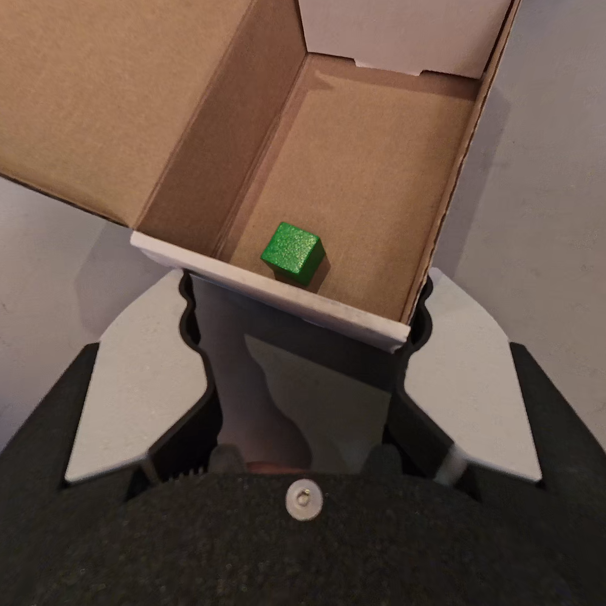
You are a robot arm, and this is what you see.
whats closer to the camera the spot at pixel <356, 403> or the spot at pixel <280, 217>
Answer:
The spot at pixel <356, 403>
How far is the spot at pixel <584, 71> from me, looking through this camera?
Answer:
14.5cm
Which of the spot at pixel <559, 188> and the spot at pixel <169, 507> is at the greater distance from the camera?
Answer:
The spot at pixel <559, 188>
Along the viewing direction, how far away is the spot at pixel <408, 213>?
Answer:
14.7cm
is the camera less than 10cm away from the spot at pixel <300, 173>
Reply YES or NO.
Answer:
NO
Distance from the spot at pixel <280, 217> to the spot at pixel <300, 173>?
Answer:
2.8cm
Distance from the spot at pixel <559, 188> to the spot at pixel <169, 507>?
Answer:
18.6cm
